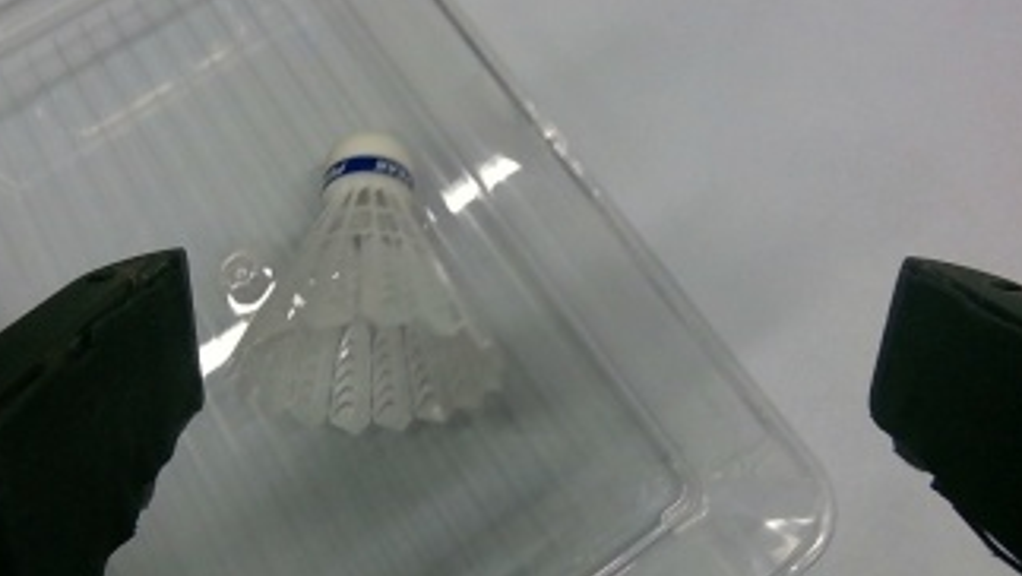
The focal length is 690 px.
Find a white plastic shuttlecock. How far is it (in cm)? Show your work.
Position in the image: (365, 352)
Opposite edges: (244, 349), (437, 261)
Size in the image = √((437 − 244)² + (349 − 261)²) = 212 px
Real size ≈ 6.2 cm
Distance from the camera = focal length × real size ÷ size in the image = 690 × 6.2 ÷ 212 = 20.2 cm
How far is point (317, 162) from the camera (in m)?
0.219
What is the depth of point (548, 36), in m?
0.227
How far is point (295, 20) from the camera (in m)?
0.234
